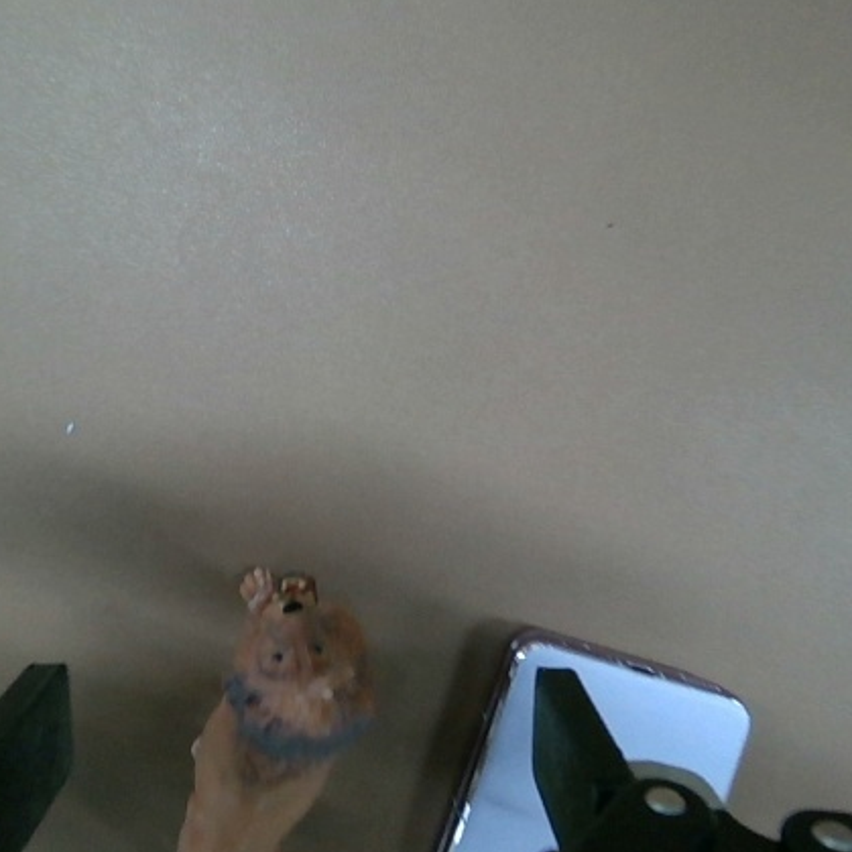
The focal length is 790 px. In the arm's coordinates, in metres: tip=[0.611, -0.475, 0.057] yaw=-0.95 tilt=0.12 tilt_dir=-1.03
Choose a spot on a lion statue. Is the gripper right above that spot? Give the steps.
Lion statue: at (293, 682)
Where the gripper would land: (304, 682)
Gap right in the picture ≈ -0.002 m
Gap up in the picture ≈ -0.001 m
Picture right, in the arm's axes = (cos(yaw), sin(yaw)) = (cos(-0.95), sin(-0.95)) = (0.582, -0.813)
Picture up, in the arm's axes = (-sin(yaw), cos(yaw)) = (0.813, 0.582)
Move = gap right * picture right + gap up * picture up = -0.002 * (0.582, -0.813) + (-0.001) * (0.813, 0.582) = (-0.002, 0.001) m
Target = tip + move = (0.611, -0.475) + (-0.002, 0.001) = (0.609, -0.474) m
Length of the move = sqrt((-0.002)^2 + 0.001^2) = 0.002 m
Lined up (within 0.02 m)? 0.002 < 0.02, so yes
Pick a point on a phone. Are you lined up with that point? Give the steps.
Phone: at (694, 737)
Where the gripper would land: (304, 682)
Gap right in the picture ≈ 0.117 m
Gap up in the picture ≈ -0.052 m
Picture right, in the arm's axes = (cos(yaw), sin(yaw)) = (cos(-0.95), sin(-0.95)) = (0.582, -0.813)
Picture up, in the arm's axes = (-sin(yaw), cos(yaw)) = (0.813, 0.582)
Move = gap right * picture right + gap up * picture up = 0.117 * (0.582, -0.813) + (-0.052) * (0.813, 0.582) = (0.026, -0.125) m
Target = tip + move = (0.611, -0.475) + (0.026, -0.125) = (0.637, -0.600) m
Length of the move = sqrt(0.026^2 + (-0.125)^2) = 0.128 m
Lined up (within 0.02 m)? 0.128 >= 0.02, so no
